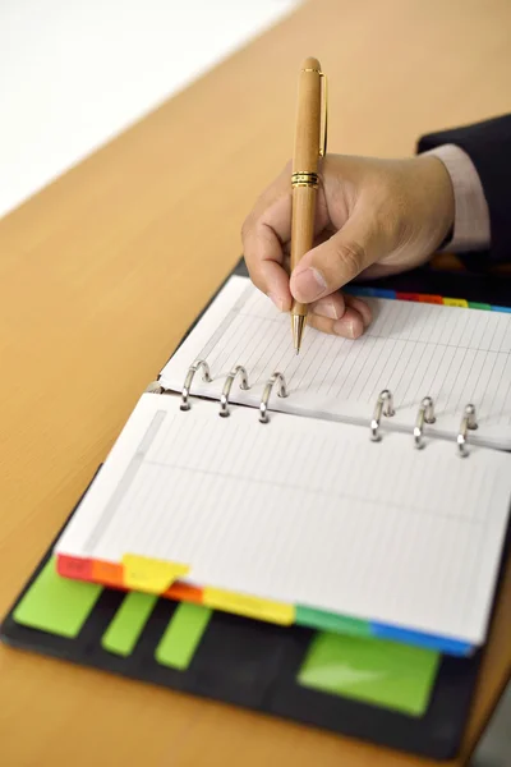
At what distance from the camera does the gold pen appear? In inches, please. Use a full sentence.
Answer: From the lens, the gold pen is about 24.8 inches away.
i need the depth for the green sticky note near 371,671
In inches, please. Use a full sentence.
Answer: The green sticky note near 371,671 sits 19.3 inches from the camera.
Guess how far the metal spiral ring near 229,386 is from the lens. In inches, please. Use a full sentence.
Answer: The metal spiral ring near 229,386 has a depth from the camera of 22.7 inches.
